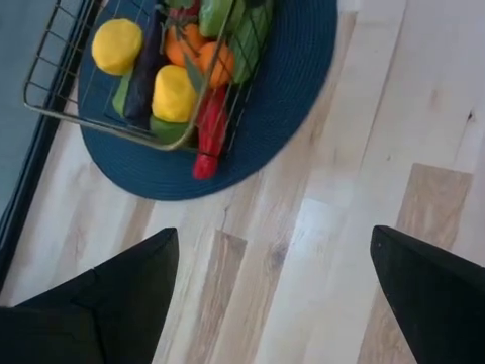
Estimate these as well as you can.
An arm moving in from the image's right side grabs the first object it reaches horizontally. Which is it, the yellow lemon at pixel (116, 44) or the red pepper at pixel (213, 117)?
the red pepper
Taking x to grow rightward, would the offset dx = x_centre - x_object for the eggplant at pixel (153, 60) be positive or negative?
positive
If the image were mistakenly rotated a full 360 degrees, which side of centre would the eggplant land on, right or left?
left
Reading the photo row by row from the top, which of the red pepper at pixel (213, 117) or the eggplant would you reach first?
the eggplant
